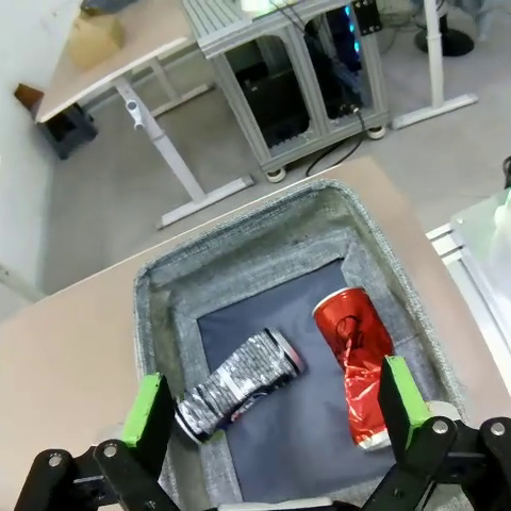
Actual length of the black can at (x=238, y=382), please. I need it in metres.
0.122

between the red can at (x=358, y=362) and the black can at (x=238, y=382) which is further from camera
black can

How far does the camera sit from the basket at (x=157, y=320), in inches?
14.6

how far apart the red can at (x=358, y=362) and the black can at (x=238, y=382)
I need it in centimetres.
10.5

